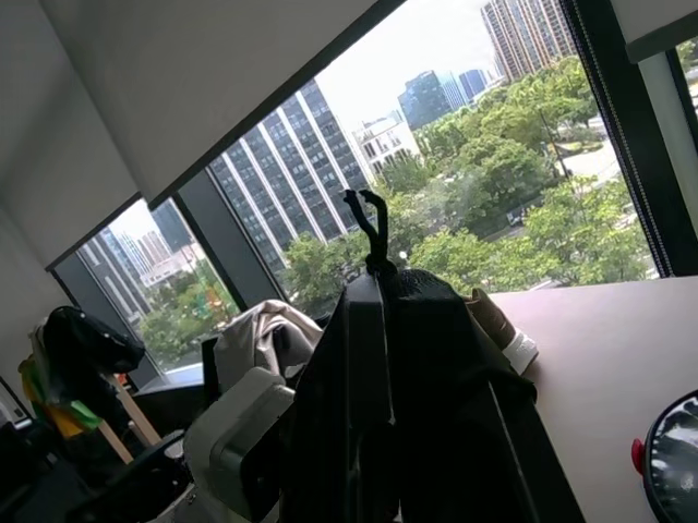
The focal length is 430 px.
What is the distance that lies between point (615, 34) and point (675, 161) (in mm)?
188

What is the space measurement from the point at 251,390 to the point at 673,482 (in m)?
0.29

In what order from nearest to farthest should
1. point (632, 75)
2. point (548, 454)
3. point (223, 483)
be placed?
point (548, 454)
point (223, 483)
point (632, 75)

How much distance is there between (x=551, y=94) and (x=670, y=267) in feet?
1.33

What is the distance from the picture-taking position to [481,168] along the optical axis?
998 mm

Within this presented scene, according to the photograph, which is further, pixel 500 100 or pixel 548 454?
pixel 500 100

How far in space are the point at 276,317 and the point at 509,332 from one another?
61.1 cm

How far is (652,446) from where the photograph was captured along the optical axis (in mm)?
319

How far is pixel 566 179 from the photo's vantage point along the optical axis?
91.2 cm

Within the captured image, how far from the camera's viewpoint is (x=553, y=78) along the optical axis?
82.4cm

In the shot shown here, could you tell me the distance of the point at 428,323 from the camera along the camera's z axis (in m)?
0.07

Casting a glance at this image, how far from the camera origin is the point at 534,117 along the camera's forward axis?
0.88 m

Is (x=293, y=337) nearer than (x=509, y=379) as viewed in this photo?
No

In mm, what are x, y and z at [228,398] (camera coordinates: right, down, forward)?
(-51, 59, 198)

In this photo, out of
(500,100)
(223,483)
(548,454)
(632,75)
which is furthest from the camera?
(500,100)

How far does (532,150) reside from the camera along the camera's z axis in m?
0.92

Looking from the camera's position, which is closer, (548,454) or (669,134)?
(548,454)

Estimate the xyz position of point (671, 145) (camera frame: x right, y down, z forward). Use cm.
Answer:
(44.5, -16.5, 58.7)

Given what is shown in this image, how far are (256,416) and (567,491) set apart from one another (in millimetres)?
153

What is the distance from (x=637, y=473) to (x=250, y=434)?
0.33m

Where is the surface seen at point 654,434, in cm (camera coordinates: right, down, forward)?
(23.3, 12.4, 32.6)

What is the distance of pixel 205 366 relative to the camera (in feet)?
3.83

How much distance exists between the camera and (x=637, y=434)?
0.37 meters
